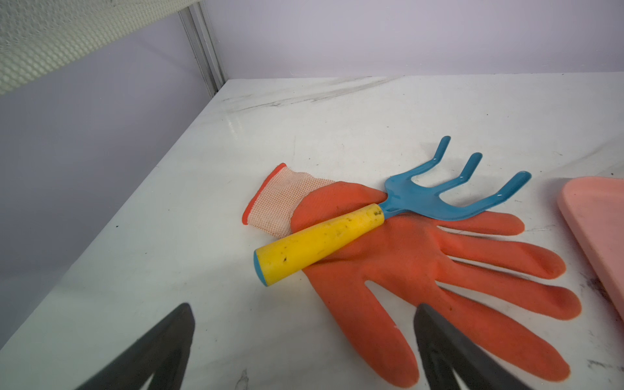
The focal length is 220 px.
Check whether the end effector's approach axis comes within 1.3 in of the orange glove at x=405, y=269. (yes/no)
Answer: No
